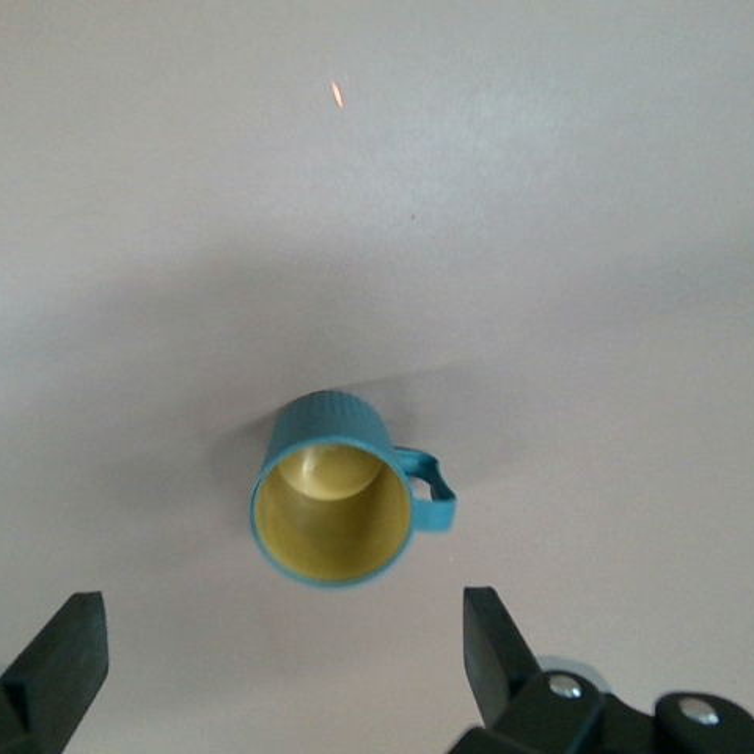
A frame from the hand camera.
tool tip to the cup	22.4 cm
